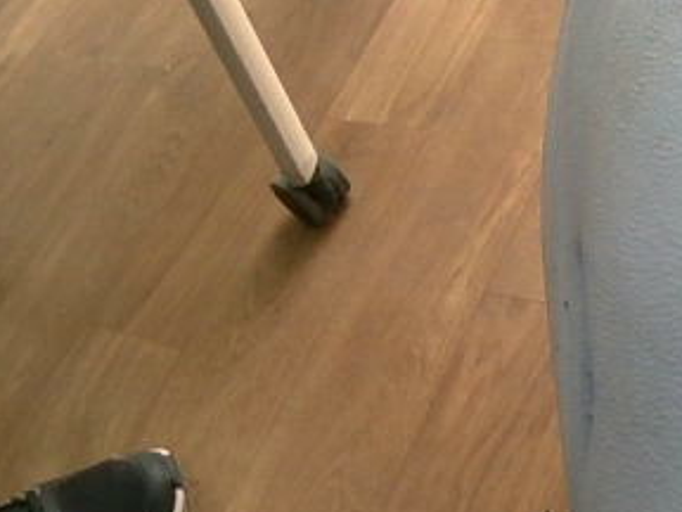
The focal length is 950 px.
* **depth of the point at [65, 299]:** 82 cm
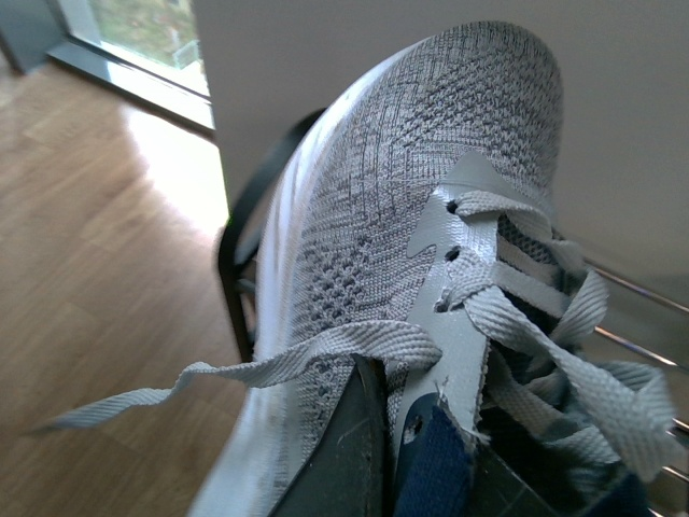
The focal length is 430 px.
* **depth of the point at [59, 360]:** 76 cm
